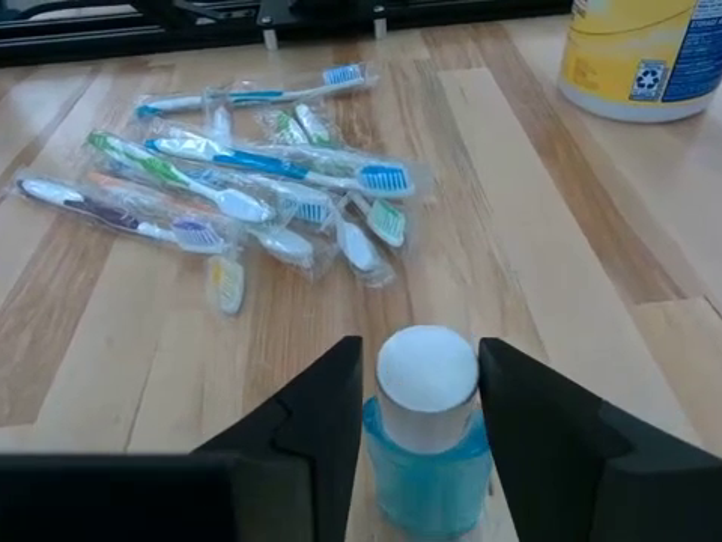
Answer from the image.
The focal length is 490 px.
The range from the camera to the bottle at (424, 395) is 10 cm.
Seen from the camera, the point at (548, 85) lies at a depth of 38 cm.
The picture puts the point at (337, 122) at a depth of 36 cm.
For the point at (501, 363) versus the point at (394, 124), the deeper object is the point at (394, 124).
The camera sees the point at (304, 228) at a depth of 25 cm.
The point at (161, 422) sits 20 cm from the camera.
The point at (304, 228) and the bottle at (424, 395) sit about 16 cm from each other.
From the viewpoint of this photo, the point at (572, 357) is 20 cm away.
